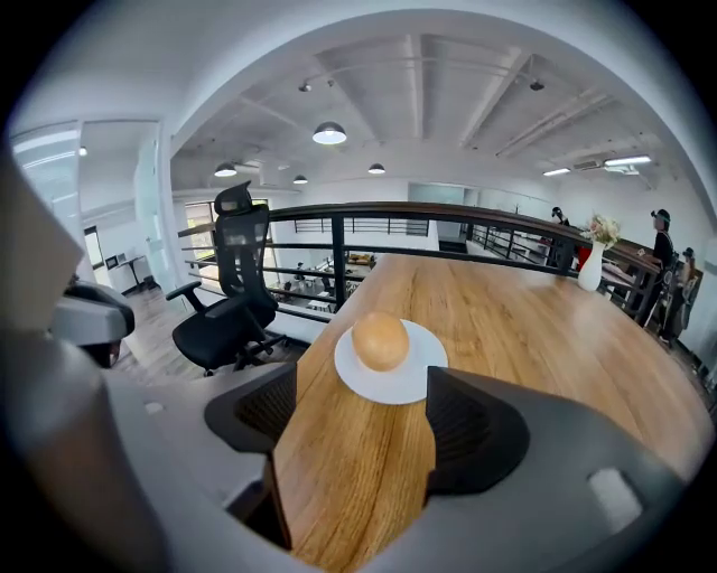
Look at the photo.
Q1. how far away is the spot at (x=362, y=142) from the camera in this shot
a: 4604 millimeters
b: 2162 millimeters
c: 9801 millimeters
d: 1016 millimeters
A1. a

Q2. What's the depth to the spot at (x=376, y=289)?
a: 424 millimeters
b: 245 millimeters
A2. a

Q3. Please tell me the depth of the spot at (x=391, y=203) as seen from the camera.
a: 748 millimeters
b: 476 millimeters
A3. a

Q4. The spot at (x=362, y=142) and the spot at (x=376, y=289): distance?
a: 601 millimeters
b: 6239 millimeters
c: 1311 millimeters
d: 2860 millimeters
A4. b

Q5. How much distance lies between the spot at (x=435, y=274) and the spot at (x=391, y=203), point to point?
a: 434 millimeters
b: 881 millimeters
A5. a

